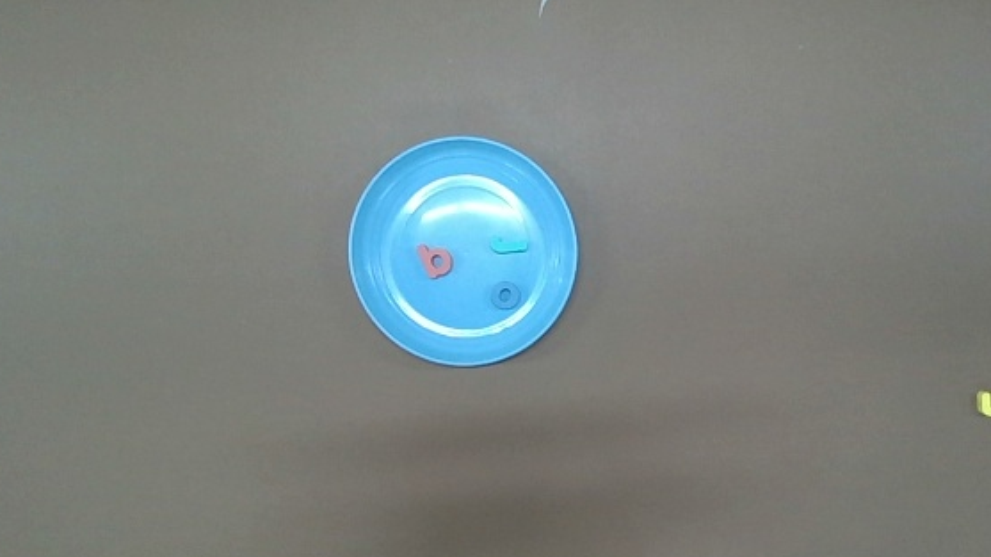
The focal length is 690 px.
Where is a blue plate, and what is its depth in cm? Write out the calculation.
Position in the image: (461, 234)
Edges: (349, 251), (577, 251)
Size in the image = 577 - 349 = 228 px
Real size: about 19.7 cm
Depth = focal length * real size / size in the image = 690 * 19.7 / 228 = 59.6 cm
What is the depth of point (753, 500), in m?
0.66
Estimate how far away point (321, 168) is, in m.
0.61
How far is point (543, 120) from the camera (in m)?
0.61
